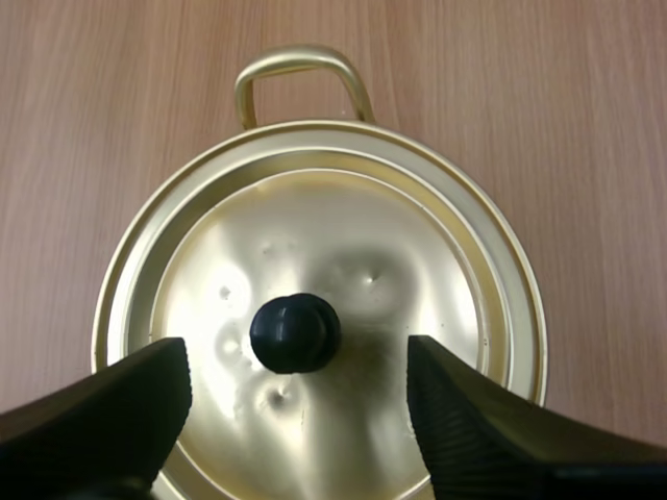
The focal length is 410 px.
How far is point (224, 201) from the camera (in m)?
0.167
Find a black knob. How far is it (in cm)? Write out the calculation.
Location: (295, 328)
Edge pixels: (289, 296), (302, 372)
Size in the image = sqrt((302 - 289)^2 + (372 - 296)^2) = 77 px
True size: about 2.4 cm
Distance from the camera = focal length * true size / size in the image = 410 * 2.4 / 77 = 12.8 cm
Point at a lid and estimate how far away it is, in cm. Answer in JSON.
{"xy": [341, 213], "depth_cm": 15.8}
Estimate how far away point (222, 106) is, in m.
0.251
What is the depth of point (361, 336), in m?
0.146
